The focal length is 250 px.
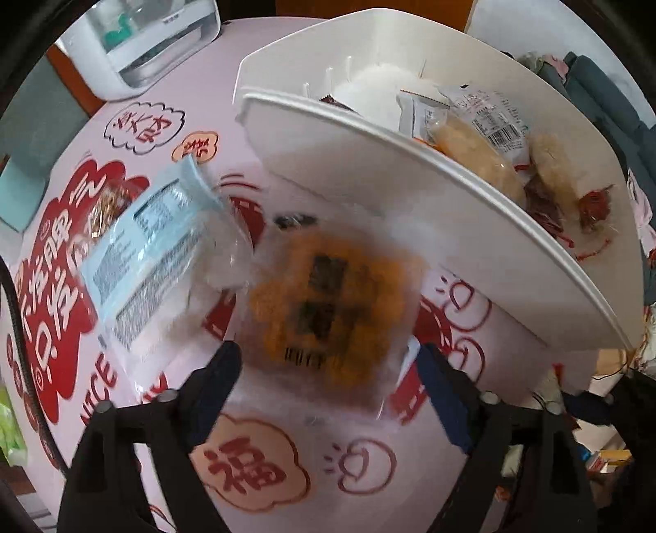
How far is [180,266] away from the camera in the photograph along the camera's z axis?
0.438 feet

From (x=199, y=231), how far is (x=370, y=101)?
20.3cm

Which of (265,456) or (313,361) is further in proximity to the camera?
(265,456)

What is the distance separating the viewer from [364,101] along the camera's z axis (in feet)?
0.674

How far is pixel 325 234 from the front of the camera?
118 millimetres

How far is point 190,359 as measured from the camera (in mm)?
147

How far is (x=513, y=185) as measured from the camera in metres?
0.131

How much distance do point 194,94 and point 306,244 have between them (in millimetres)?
297

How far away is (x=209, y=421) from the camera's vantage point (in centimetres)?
7.0

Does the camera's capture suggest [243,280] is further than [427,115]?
No

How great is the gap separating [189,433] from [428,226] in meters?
0.140

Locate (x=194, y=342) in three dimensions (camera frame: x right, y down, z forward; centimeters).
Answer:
(-8.9, 4.3, 15.0)

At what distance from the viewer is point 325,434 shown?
0.134m

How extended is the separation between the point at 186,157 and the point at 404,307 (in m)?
0.193

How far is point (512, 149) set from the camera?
0.151 m

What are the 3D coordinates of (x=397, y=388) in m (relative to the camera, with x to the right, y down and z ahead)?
(0.044, 0.068, 0.141)

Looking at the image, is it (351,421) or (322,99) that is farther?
(322,99)

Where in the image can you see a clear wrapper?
(332, 299)

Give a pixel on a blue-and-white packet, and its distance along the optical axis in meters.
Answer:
(151,254), 0.136 meters

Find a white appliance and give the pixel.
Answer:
(151, 45)
